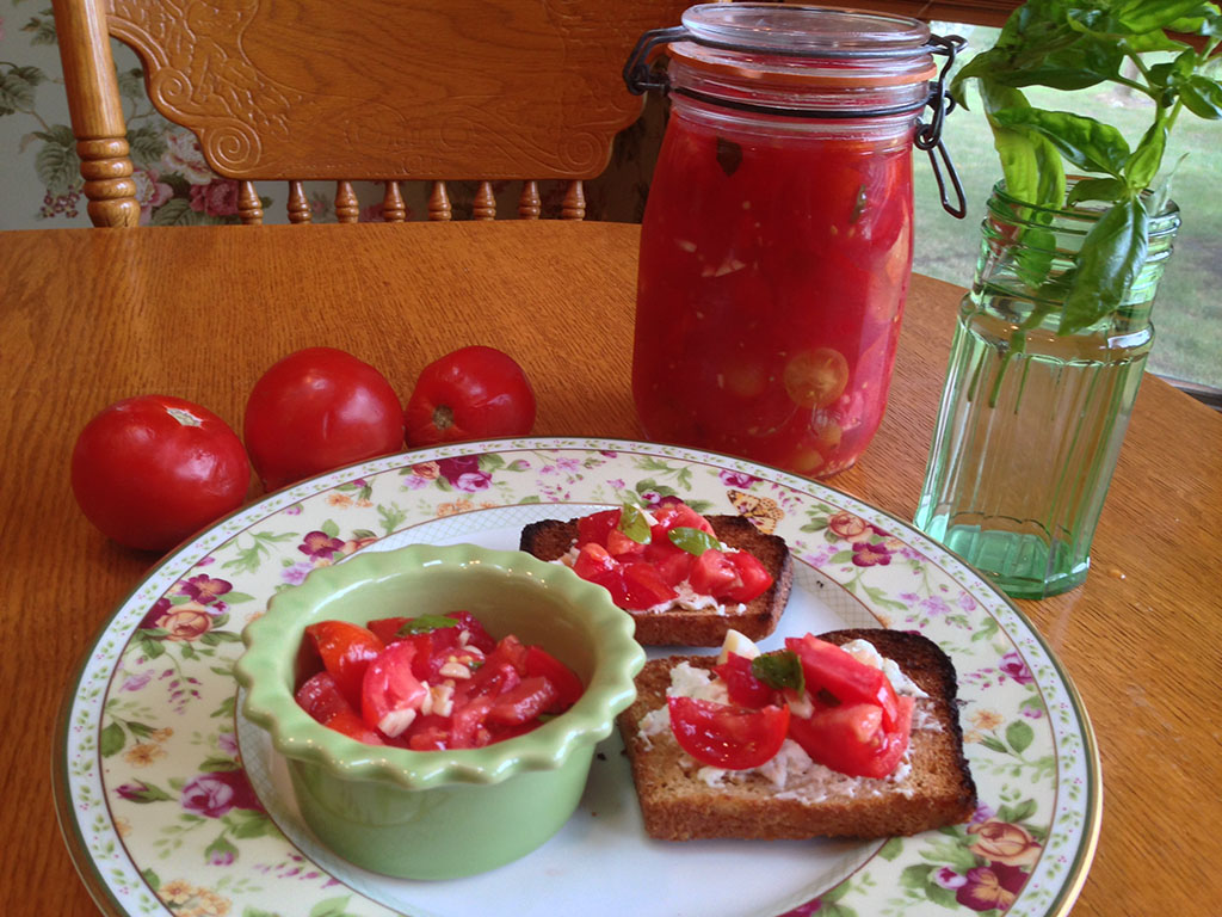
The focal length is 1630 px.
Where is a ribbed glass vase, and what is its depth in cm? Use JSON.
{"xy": [1036, 402], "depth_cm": 56.1}
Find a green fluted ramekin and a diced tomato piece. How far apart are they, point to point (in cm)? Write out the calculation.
Green fluted ramekin: pixel (442, 782), depth ~ 42.3 cm
Diced tomato piece: pixel (856, 737), depth ~ 46.2 cm
Gap across the image ~ 11.3 cm
Depth gap = 46.2 - 42.3 = 3.9 cm
Distance = sqrt(gap across the image**2 + depth gap**2) = sqrt(11.3**2 + 3.9**2) = 12.0 cm
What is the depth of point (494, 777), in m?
0.424
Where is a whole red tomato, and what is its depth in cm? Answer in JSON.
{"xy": [158, 471], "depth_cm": 55.4}
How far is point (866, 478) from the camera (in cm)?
65.2
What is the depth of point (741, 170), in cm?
56.9
